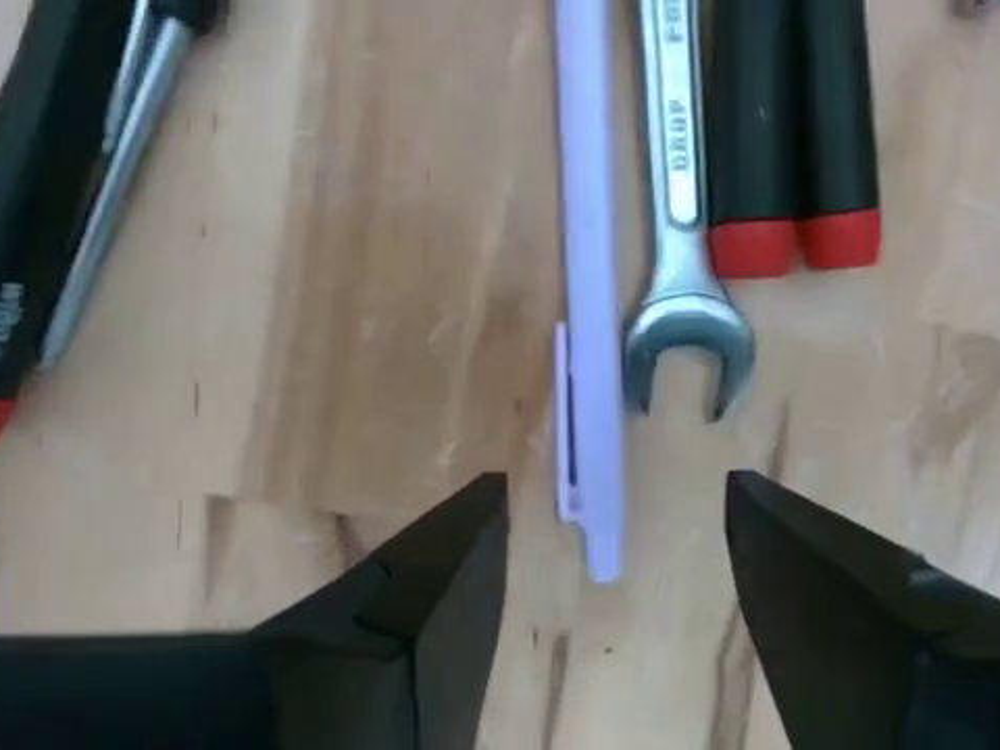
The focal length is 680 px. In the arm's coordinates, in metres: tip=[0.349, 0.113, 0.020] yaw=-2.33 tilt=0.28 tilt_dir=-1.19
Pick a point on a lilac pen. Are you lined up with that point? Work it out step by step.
Lilac pen: pixel (586, 313)
Spot straight below the gripper: (597, 463)
Error right in the image ≈ -0.003 m
Error up in the image ≈ 0.029 m
Image right, in the arm's axes = (cos(yaw), sin(yaw)) = (cos(-2.33), sin(-2.33)) = (-0.688, -0.725)
Image up, in the arm's axes = (-sin(yaw), cos(yaw)) = (0.725, -0.688)
Move = error right * image right + error up * image up = -0.003 * (-0.688, -0.725) + 0.029 * (0.725, -0.688) = (0.023, -0.018) m
Target = tip + move = (0.349, 0.113) + (0.023, -0.018) = (0.372, 0.095) m
Distance to move = sqrt(0.023^2 + (-0.018)^2) = 0.029 m
Lined up (within 0.02 m)? 0.029 >= 0.02, so no
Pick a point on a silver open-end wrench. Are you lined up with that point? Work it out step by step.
Silver open-end wrench: pixel (673, 230)
Spot straight below the gripper: (597, 463)
Error right in the image ≈ 0.013 m
Error up in the image ≈ 0.044 m
Image right, in the arm's axes = (cos(yaw), sin(yaw)) = (cos(-2.33), sin(-2.33)) = (-0.688, -0.725)
Image up, in the arm's axes = (-sin(yaw), cos(yaw)) = (0.725, -0.688)
Move = error right * image right + error up * image up = 0.013 * (-0.688, -0.725) + 0.044 * (0.725, -0.688) = (0.023, -0.040) m
Target = tip + move = (0.349, 0.113) + (0.023, -0.040) = (0.372, 0.073) m
Distance to move = sqrt(0.023^2 + (-0.040)^2) = 0.046 m
Lined up (within 0.02 m)? 0.046 >= 0.02, so no
